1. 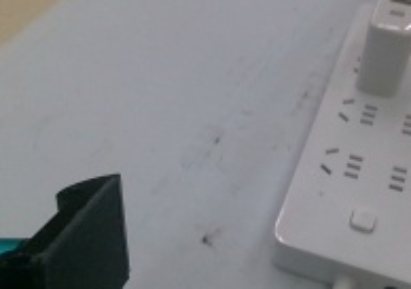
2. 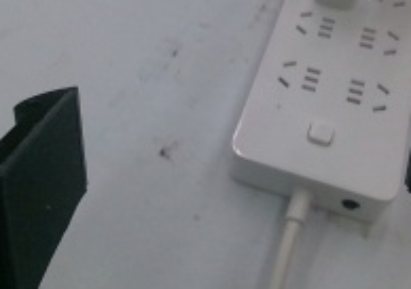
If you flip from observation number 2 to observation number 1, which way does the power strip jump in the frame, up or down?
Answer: down
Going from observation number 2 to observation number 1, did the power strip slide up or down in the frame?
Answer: down
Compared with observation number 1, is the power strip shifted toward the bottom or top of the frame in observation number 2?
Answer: top
